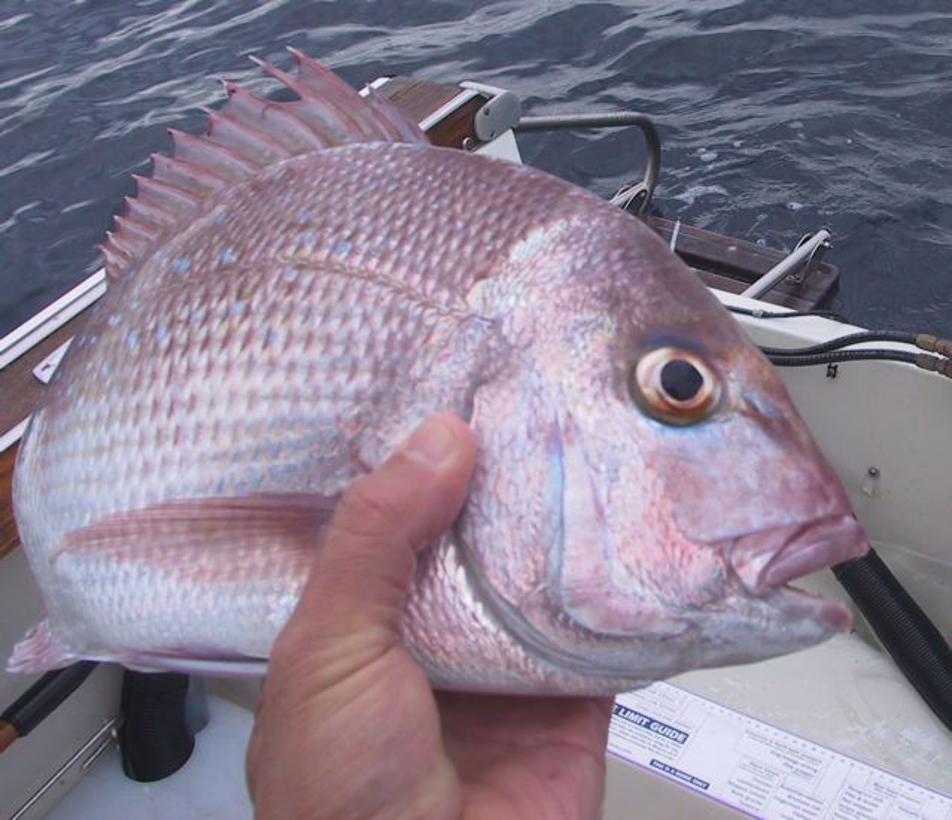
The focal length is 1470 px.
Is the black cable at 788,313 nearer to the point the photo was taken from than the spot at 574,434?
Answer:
no
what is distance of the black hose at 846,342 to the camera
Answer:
Approximately 119.6 centimetres.
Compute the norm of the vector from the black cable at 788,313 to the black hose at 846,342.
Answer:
Approximately 10.5 centimetres.
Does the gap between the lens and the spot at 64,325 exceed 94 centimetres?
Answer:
yes
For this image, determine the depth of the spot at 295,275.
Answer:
The spot at 295,275 sits about 73.4 centimetres away.
